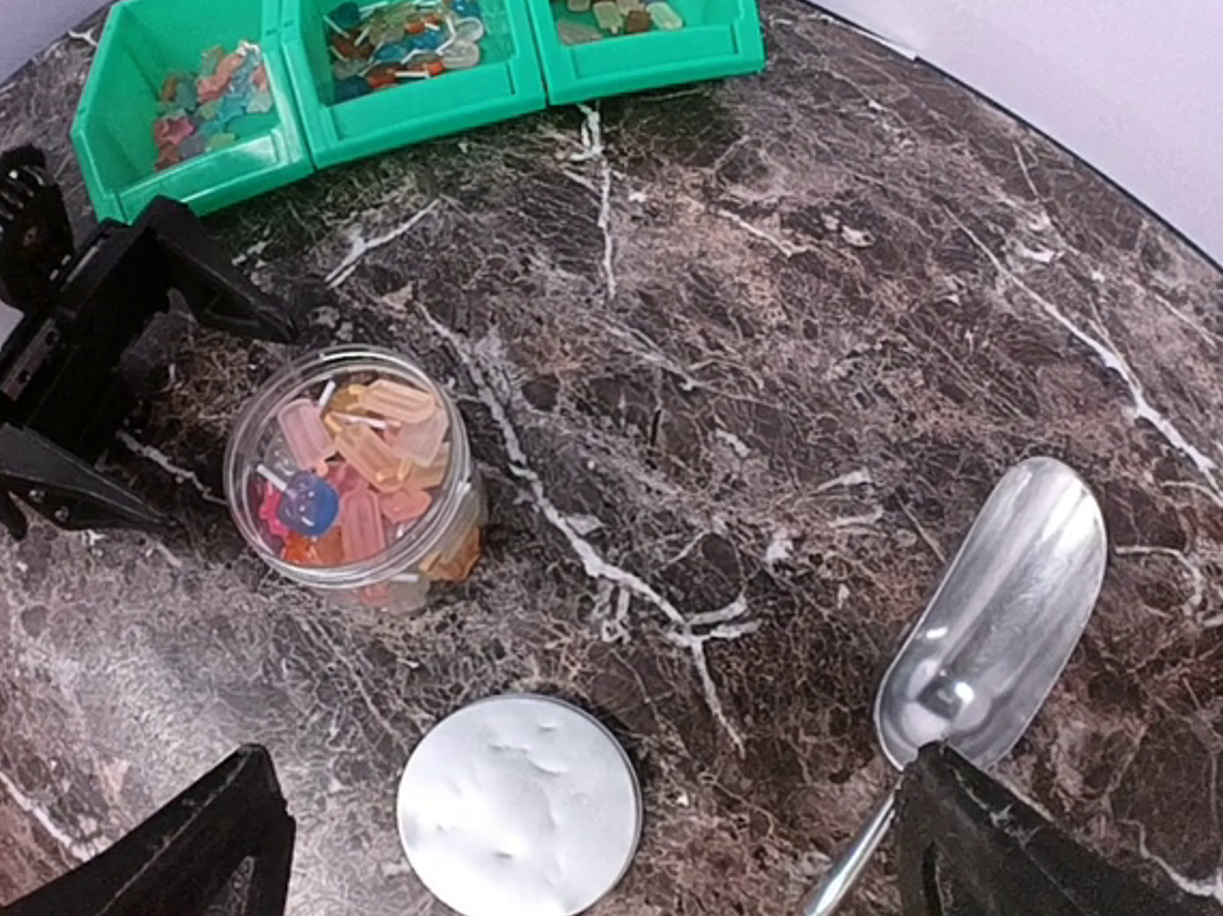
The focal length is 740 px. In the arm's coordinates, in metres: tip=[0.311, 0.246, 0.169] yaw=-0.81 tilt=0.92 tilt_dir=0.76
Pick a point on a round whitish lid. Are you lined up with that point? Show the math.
Round whitish lid: pixel (520, 803)
Spot straight below the gripper: (598, 783)
Error right in the picture ≈ -0.027 m
Error up in the picture ≈ -0.008 m
Picture right, in the arm's axes = (cos(yaw), sin(yaw)) = (cos(-0.81), sin(-0.81)) = (0.689, -0.724)
Picture up, in the arm's axes = (-sin(yaw), cos(yaw)) = (0.724, 0.689)
Move = error right × picture right + error up × picture up = -0.027 × (0.689, -0.724) + (-0.008) × (0.724, 0.689) = (-0.024, 0.014) m
Target = tip + move = (0.311, 0.246) + (-0.024, 0.014) = (0.287, 0.260) m
Length of the move = √((-0.024)² + 0.014²) = 0.028 m
Lined up (within 0.02 m)? 0.028 ≥ 0.02, so no
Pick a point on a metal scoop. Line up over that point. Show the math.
Metal scoop: pixel (979, 663)
Spot straight below the gripper: (598, 783)
Error right in the picture ≈ 0.121 m
Error up in the picture ≈ 0.027 m
Picture right, in the arm's axes = (cos(yaw), sin(yaw)) = (cos(-0.81), sin(-0.81)) = (0.689, -0.724)
Picture up, in the arm's axes = (-sin(yaw), cos(yaw)) = (0.724, 0.689)
Move = error right × picture right + error up × picture up = 0.121 × (0.689, -0.724) + 0.027 × (0.724, 0.689) = (0.103, -0.069) m
Target = tip + move = (0.311, 0.246) + (0.103, -0.069) = (0.414, 0.177) m
Length of the move = √(0.103² + (-0.069)²) = 0.124 m
Already lined up (within 0.02 m)? 0.124 ≥ 0.02, so no
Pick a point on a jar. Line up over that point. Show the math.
Jar: pixel (348, 475)
Spot straight below the gripper: (598, 783)
Error right in the picture ≈ -0.082 m
Error up in the picture ≈ 0.096 m
Picture right, in the arm's axes = (cos(yaw), sin(yaw)) = (cos(-0.81), sin(-0.81)) = (0.689, -0.724)
Picture up, in the arm's axes = (-sin(yaw), cos(yaw)) = (0.724, 0.689)
Move = error right × picture right + error up × picture up = -0.082 × (0.689, -0.724) + 0.096 × (0.724, 0.689) = (0.013, 0.126) m
Target = tip + move = (0.311, 0.246) + (0.013, 0.126) = (0.324, 0.372) m
Length of the move = √(0.013² + 0.126²) = 0.127 m
Already lined up (within 0.02 m)? 0.127 ≥ 0.02, so no
